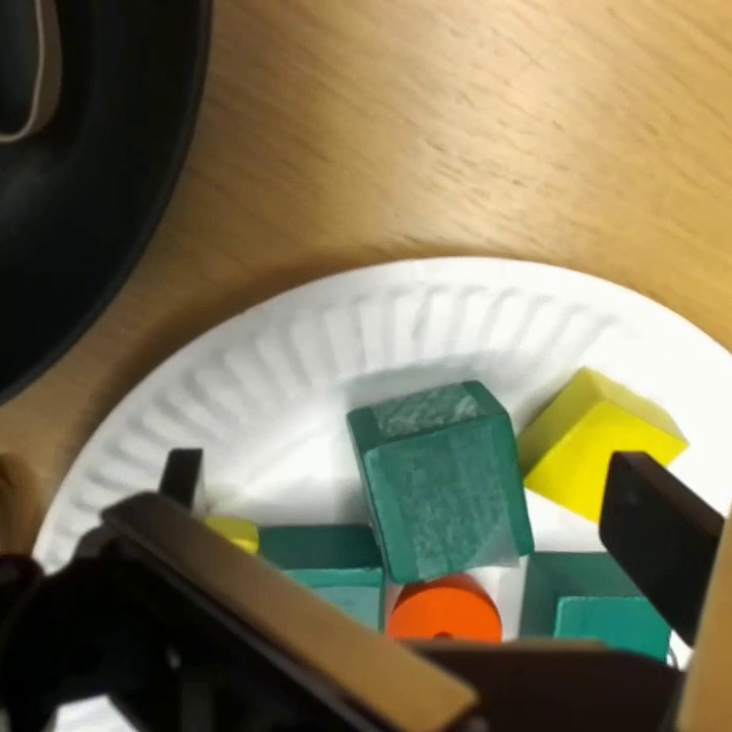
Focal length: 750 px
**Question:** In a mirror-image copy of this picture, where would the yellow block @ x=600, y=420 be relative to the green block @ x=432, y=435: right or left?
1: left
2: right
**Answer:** 1

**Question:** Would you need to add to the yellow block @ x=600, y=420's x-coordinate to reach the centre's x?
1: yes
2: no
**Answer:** 2

